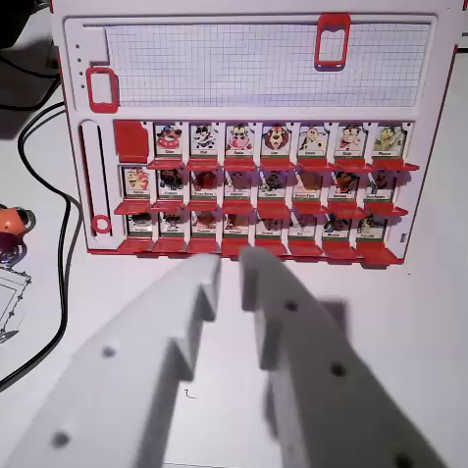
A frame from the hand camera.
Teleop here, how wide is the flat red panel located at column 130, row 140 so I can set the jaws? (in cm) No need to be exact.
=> About 3 centimetres
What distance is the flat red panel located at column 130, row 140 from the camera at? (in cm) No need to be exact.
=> About 29 centimetres
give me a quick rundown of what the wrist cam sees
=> A red and white game board with rows of small animal character cards lies on a white surface, with gridded paper panels along its top. The gripper's pale fingers reach up from the bottom of the view. A black cable, an orange object and some paper with line drawings are at the left edge.
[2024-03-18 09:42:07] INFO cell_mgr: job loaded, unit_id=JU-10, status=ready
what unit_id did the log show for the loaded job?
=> The unit_id in the log is JU-10.
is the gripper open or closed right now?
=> Nearly closed, small gap
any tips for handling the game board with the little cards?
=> Keep it level, avoid bumping the flaps
